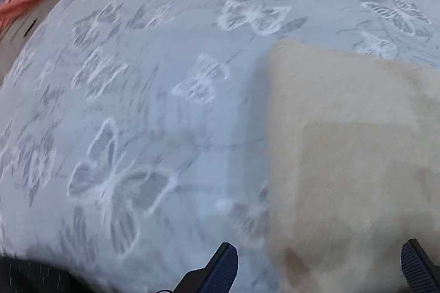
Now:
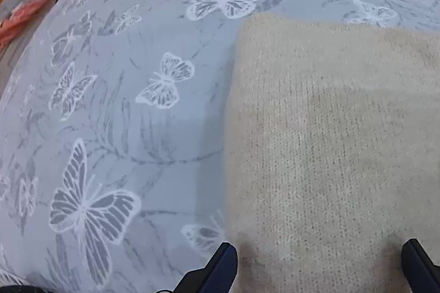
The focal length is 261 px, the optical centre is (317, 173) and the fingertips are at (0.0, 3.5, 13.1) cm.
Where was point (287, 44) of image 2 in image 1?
[308, 67]
